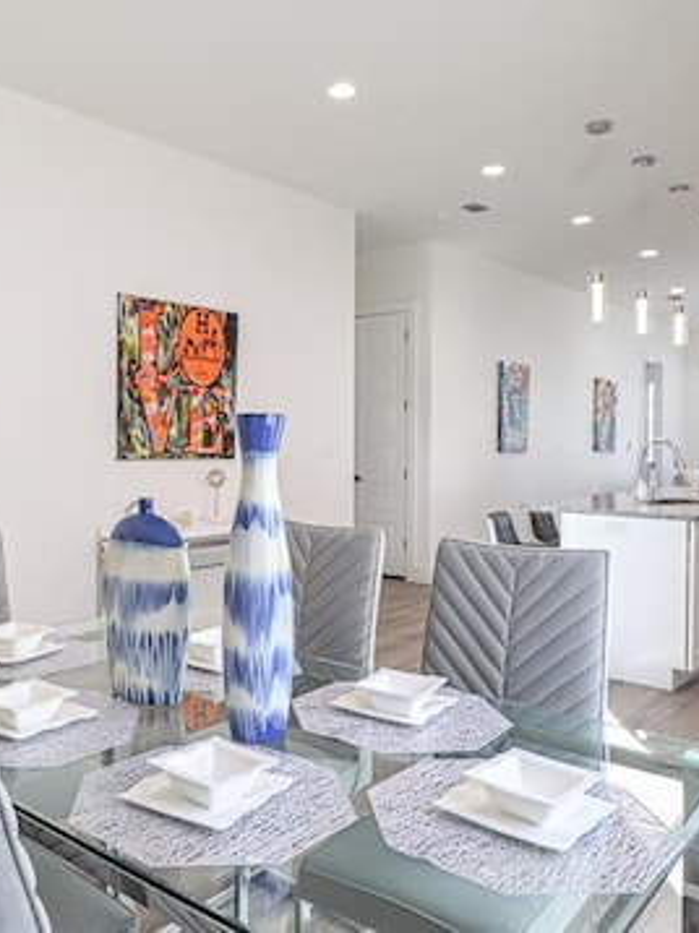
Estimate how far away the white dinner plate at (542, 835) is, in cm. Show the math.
Edges: (433, 801), (601, 822)
Actual span ~ 22.9 cm
Apparent span = sqrt((601 - 433)**2 + (822 - 801)**2) = 169 px
Focal length ~ 810 px
Distance from the camera = focal length * actual span / apparent span = 810 * 22.9 / 169 = 109.8 cm
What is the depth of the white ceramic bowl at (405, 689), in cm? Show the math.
Edges: (356, 684), (435, 697)
Actual span ~ 15.5 cm
Apparent span = sqrt((435 - 356)**2 + (697 - 684)**2) = 80 px
Distance from the camera = focal length * actual span / apparent span = 810 * 15.5 / 80 = 156.9 cm
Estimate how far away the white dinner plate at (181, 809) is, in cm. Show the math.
Edges: (122, 792), (280, 792)
Actual span ~ 22.6 cm
Apparent span = 280 - 122 = 158 px
Distance from the camera = focal length * actual span / apparent span = 810 * 22.6 / 158 = 115.9 cm
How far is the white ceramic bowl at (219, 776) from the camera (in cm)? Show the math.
Edges: (175, 792), (270, 756)
Actual span ~ 15.0 cm
Apparent span = sqrt((270 - 175)**2 + (792 - 756)**2) = 102 px
Distance from the camera = focal length * actual span / apparent span = 810 * 15.0 / 102 = 119.1 cm
